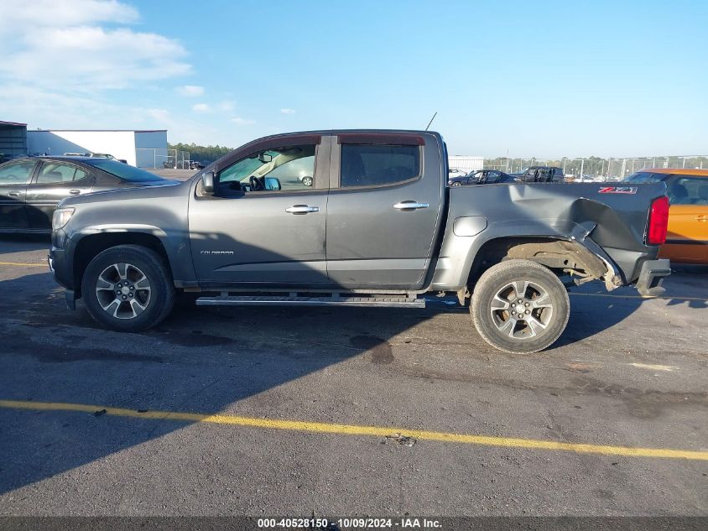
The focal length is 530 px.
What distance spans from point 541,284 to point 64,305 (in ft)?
17.7

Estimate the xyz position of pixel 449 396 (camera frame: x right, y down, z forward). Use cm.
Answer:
(74, 102, 410)

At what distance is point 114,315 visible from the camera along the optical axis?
17.6ft

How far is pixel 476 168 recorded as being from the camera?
42633mm

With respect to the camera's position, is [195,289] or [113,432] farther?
[195,289]

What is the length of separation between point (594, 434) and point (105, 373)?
3795mm

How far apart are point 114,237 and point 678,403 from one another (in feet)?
17.5

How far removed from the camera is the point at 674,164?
2490cm

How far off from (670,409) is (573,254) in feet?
5.51

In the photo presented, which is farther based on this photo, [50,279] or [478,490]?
[50,279]

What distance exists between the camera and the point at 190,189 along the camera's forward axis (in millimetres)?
5268

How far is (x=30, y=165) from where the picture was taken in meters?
10.3

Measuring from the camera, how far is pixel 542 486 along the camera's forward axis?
2.98 m

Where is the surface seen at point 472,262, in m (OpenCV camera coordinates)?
(1.14, -0.03, 5.07)

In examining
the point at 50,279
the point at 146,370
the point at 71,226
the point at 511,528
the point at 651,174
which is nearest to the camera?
the point at 511,528

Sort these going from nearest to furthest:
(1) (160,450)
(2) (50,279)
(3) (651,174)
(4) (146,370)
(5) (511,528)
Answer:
(5) (511,528) → (1) (160,450) → (4) (146,370) → (2) (50,279) → (3) (651,174)

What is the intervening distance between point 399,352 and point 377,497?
2.20 meters

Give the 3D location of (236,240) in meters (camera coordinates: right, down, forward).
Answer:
(-1.16, -0.25, 5.18)

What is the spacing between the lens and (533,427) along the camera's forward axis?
3647 mm

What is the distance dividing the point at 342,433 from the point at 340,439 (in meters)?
0.07

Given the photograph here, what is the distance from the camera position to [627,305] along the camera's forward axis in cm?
689

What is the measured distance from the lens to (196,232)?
5202 mm

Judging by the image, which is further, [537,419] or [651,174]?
[651,174]
